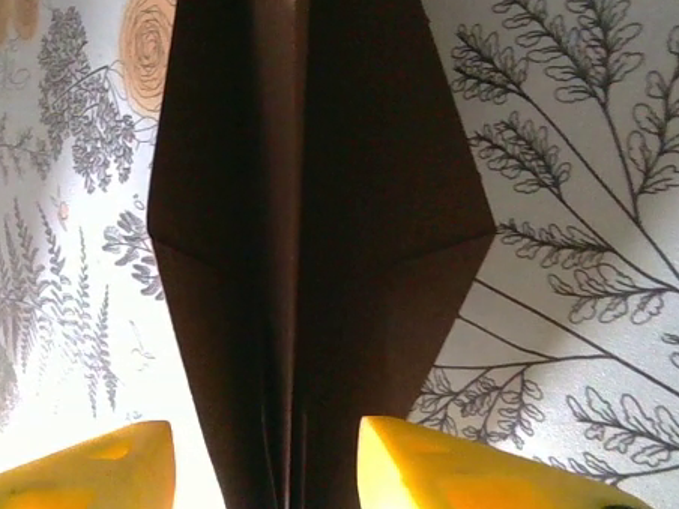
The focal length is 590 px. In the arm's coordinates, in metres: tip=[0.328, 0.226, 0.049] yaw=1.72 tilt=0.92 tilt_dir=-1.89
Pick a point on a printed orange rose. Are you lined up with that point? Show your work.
Printed orange rose: at (150, 12)
Spot straight below the gripper: (367, 406)
Gap right in the picture ≈ -0.089 m
Gap up in the picture ≈ 0.094 m
Picture right, in the arm's axes = (cos(yaw), sin(yaw)) = (cos(1.72), sin(1.72)) = (-0.149, 0.989)
Picture up, in the arm's axes = (-sin(yaw), cos(yaw)) = (-0.989, -0.149)
Move = gap right × picture right + gap up × picture up = -0.089 × (-0.149, 0.989) + 0.094 × (-0.989, -0.149) = (-0.080, -0.102) m
Target = tip + move = (0.328, 0.226) + (-0.080, -0.102) = (0.248, 0.124) m
Length of the move = √((-0.080)² + (-0.102)²) = 0.130 m
Lined up (within 0.02 m)? 0.130 ≥ 0.02, so no
